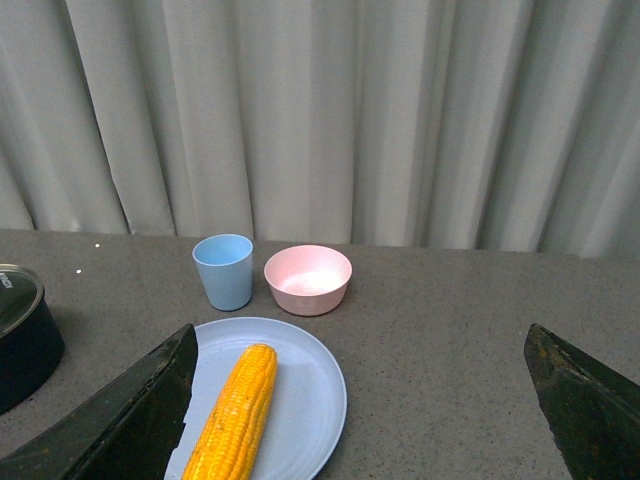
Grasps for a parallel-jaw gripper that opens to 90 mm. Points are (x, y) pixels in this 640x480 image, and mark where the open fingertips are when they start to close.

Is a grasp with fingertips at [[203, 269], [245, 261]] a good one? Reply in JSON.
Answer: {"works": false, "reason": "too_narrow"}

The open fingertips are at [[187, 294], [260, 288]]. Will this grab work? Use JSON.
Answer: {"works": false, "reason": "slips"}

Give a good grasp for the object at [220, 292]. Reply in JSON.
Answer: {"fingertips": [[190, 272], [259, 262]]}

